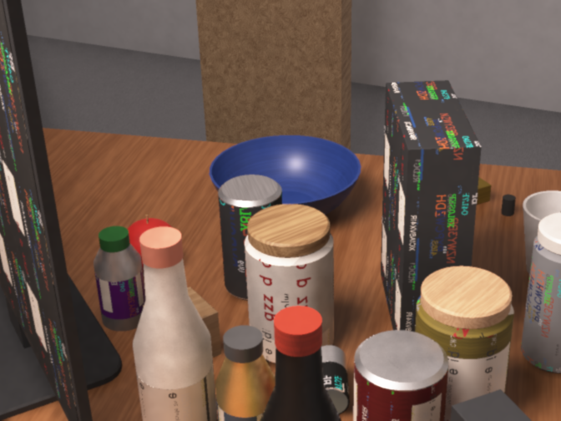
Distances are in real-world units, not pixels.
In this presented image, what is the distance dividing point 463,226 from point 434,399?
0.177 meters

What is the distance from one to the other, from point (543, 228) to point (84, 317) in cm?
46.6

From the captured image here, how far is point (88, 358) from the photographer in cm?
90.8

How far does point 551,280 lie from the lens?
32.83 inches

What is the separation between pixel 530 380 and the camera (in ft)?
2.877

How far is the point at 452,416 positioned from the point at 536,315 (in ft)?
0.644

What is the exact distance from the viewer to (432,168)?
0.806 meters

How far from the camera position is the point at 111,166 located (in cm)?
129.0

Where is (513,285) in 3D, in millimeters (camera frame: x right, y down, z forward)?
(252, 81, 1013)

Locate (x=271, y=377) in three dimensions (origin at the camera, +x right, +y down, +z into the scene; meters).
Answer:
(-0.007, 0.129, 0.724)

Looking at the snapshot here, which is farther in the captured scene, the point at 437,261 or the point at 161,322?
the point at 437,261

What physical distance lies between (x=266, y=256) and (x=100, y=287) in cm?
19.7

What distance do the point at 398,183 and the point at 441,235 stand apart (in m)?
0.063

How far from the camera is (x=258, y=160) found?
1218 mm

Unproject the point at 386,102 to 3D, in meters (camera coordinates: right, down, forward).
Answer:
(0.105, -0.107, 0.930)

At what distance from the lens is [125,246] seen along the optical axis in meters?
0.928

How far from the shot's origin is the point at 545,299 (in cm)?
84.7

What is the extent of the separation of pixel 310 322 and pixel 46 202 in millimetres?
179

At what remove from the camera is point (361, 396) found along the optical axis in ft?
2.420
